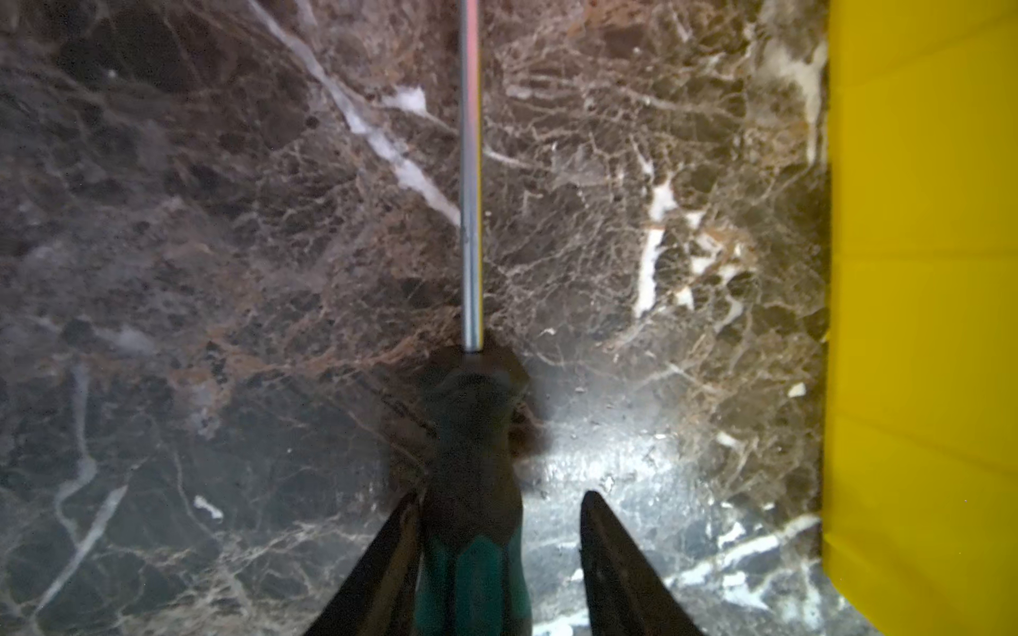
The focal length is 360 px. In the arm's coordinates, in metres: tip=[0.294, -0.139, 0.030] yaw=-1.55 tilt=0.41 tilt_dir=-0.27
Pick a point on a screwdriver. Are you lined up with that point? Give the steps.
Screwdriver: at (468, 495)
Going straight down, the gripper lands at: (504, 512)
Gap right in the image: about -0.009 m
Gap up in the image: about 0.007 m
Image right, in the arm's axes = (cos(yaw), sin(yaw)) = (cos(-1.55), sin(-1.55)) = (0.021, -1.000)
Image up, in the arm's axes = (-sin(yaw), cos(yaw)) = (1.000, 0.021)
Move = gap right * image right + gap up * image up = -0.009 * (0.021, -1.000) + 0.007 * (1.000, 0.021) = (0.007, 0.009) m
New position = tip + move = (0.294, -0.139) + (0.007, 0.009) = (0.301, -0.130) m
Length of the move = sqrt(0.007^2 + 0.009^2) = 0.011 m
Lined up (within 0.02 m)? 0.011 < 0.02, so yes
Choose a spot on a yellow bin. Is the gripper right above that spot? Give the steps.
Yellow bin: at (924, 275)
Going straight down, the gripper lands at: (504, 512)
Gap right in the image: about 0.107 m
Gap up in the image: about 0.058 m
Image right, in the arm's axes = (cos(yaw), sin(yaw)) = (cos(-1.55), sin(-1.55)) = (0.021, -1.000)
Image up, in the arm's axes = (-sin(yaw), cos(yaw)) = (1.000, 0.021)
Move = gap right * image right + gap up * image up = 0.107 * (0.021, -1.000) + 0.058 * (1.000, 0.021) = (0.060, -0.106) m
New position = tip + move = (0.294, -0.139) + (0.060, -0.106) = (0.354, -0.245) m
Length of the move = sqrt(0.060^2 + (-0.106)^2) = 0.122 m
Lined up (within 0.02 m)? 0.122 >= 0.02, so no
